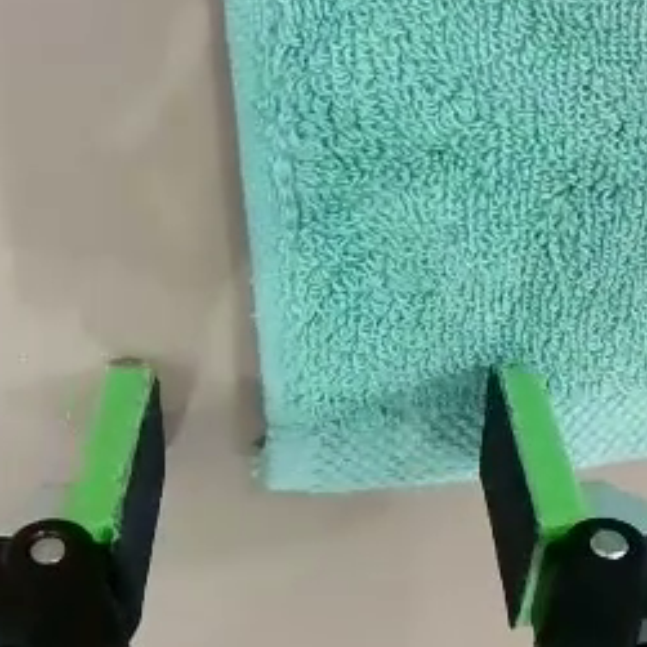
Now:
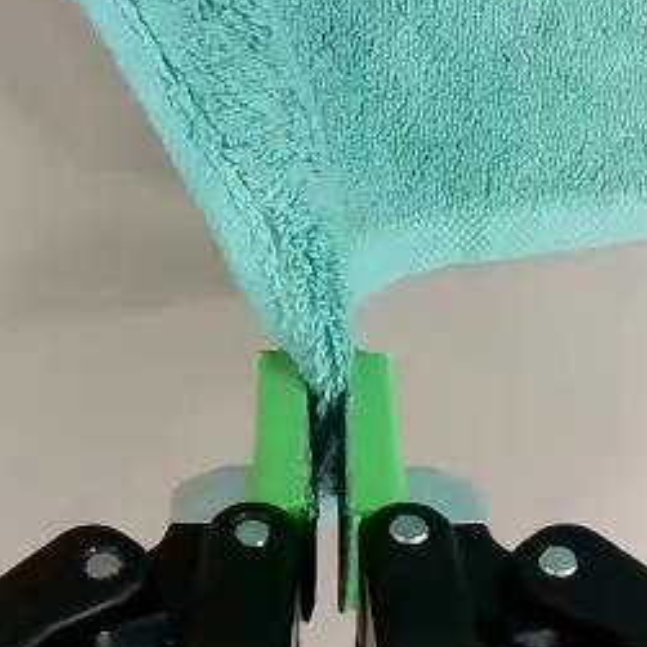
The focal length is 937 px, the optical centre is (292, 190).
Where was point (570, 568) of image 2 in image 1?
on the gripper
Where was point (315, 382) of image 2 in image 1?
moved
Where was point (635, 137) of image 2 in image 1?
out of view
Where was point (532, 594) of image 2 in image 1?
on the gripper
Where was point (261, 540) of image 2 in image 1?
on the gripper
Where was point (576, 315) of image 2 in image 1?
out of view
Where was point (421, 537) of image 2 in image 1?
on the gripper
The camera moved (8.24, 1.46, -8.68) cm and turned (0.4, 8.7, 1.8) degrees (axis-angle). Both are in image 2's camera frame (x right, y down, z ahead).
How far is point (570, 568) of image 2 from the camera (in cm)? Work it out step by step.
Same point in image 1: it moves with the camera, so can't triangulate
Estimated depth ~ 10.0 cm
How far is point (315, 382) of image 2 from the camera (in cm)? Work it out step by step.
Same point in image 1: it moved, so can't triangulate
Estimated depth ~ 13.9 cm
